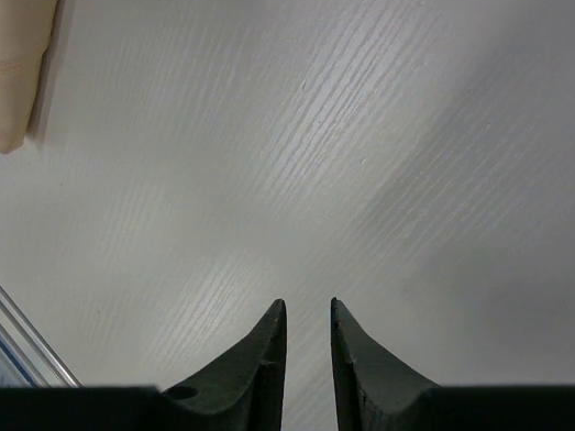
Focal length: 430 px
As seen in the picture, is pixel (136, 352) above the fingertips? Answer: No.
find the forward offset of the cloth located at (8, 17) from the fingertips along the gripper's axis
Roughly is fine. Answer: 17 cm ahead.
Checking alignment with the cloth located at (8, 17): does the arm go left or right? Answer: Hmm, left.
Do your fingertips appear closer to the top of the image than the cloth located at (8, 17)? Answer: No.
